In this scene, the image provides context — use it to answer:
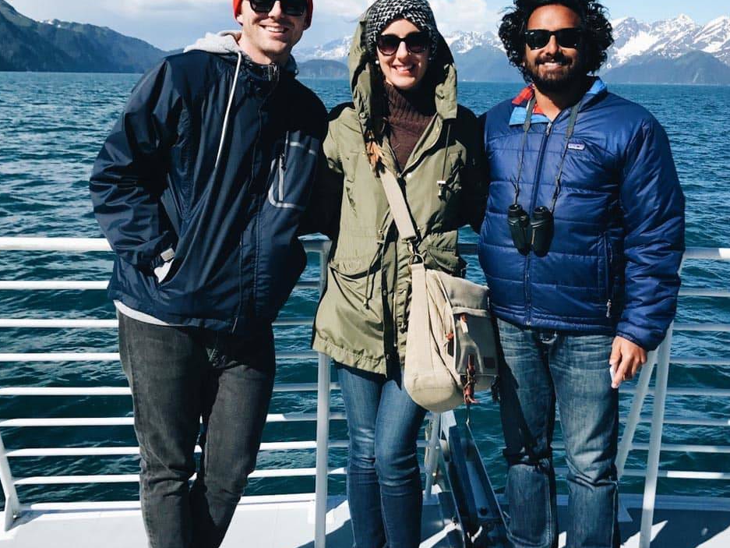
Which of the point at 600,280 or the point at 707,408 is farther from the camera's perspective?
the point at 707,408

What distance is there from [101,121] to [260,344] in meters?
49.5

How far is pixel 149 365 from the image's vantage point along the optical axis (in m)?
2.29

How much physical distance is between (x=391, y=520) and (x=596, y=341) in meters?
1.02

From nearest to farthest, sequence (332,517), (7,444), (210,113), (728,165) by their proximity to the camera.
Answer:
1. (210,113)
2. (332,517)
3. (7,444)
4. (728,165)

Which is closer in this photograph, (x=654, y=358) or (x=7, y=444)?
(x=654, y=358)

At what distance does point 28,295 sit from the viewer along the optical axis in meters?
13.3

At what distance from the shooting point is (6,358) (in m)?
2.88

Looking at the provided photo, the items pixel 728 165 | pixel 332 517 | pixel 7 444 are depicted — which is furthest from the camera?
pixel 728 165

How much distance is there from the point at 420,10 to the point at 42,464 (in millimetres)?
7612

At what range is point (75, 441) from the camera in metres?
8.13

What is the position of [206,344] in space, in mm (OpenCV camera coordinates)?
(-556, 249, 2339)

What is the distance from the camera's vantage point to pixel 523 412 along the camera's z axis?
2.52 meters

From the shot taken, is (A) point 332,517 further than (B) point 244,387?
Yes

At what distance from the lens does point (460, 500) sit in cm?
313

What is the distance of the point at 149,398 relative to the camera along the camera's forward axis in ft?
7.59

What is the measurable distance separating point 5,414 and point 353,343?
8.30 m

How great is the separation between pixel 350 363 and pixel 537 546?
1.17 m

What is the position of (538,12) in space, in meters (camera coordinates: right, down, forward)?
(0.62, -0.94, 2.29)

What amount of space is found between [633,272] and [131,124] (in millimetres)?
1737

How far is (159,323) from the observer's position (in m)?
2.25

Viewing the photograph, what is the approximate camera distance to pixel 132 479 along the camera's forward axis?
267cm

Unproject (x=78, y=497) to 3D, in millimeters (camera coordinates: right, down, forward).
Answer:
(-3141, 2457, 7427)
